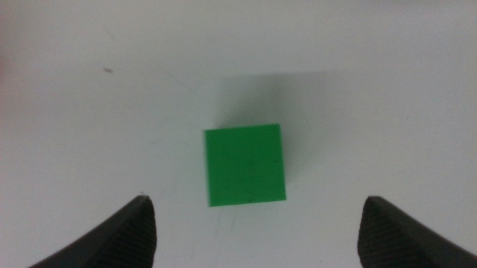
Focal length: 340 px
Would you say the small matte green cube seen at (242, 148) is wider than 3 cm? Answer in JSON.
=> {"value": true}
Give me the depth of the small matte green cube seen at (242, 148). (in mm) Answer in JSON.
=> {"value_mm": 221}
